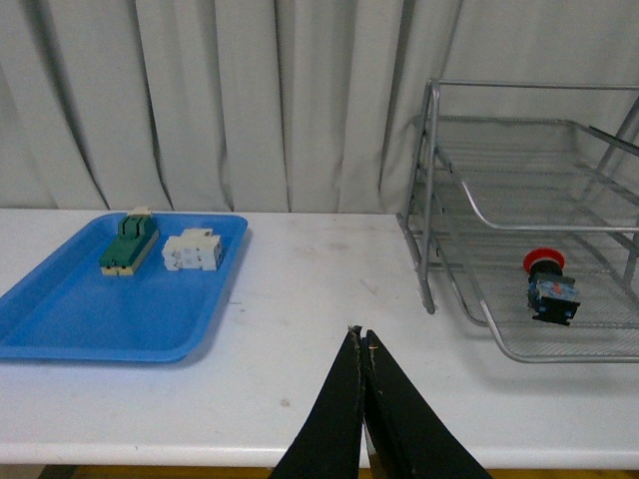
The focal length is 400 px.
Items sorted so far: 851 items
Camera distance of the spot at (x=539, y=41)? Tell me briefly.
58.0 cm from the camera.
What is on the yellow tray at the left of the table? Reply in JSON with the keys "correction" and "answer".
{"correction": "The tray is blue, not yellow.", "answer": "A green-and-cream object and a white object"}
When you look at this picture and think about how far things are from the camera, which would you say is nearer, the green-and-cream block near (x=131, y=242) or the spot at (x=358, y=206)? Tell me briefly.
The green-and-cream block near (x=131, y=242), it seems.
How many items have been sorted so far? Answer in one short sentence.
So far, 851 items have been sorted.
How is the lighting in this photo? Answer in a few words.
Bright and fairly even
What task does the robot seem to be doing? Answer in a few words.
Moving small objects between tray and rack
